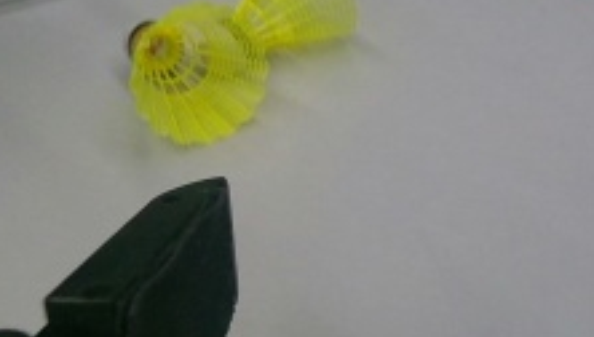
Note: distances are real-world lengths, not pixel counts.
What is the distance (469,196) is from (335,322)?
0.286 ft

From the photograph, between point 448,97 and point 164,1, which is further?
point 164,1

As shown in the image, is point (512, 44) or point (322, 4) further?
point (512, 44)

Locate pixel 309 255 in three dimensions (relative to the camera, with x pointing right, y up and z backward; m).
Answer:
(0.006, -0.035, -0.236)

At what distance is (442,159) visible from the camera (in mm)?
272

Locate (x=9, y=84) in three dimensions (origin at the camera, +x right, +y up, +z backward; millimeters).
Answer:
(-140, 42, -318)

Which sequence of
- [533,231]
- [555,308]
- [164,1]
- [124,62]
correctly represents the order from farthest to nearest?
[164,1]
[124,62]
[533,231]
[555,308]

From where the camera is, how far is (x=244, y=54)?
0.291 meters

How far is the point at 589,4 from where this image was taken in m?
0.376

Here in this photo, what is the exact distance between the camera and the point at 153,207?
0.297 feet

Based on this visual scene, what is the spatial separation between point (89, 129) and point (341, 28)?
0.138 m

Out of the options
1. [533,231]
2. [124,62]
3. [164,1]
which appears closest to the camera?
[533,231]

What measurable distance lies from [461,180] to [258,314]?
0.111 metres

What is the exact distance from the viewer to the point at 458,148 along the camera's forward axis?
276 mm

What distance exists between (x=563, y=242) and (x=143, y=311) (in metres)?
0.211

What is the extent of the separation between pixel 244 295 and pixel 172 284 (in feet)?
0.499

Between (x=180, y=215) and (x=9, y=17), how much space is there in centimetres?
32.4

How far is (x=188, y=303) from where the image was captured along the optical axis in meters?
0.080

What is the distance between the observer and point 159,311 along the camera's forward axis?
0.237ft

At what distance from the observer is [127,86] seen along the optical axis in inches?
12.42

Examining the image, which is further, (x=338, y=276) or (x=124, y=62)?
(x=124, y=62)

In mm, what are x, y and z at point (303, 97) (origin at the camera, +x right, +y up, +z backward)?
(5, 37, -307)

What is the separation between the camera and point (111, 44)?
343mm
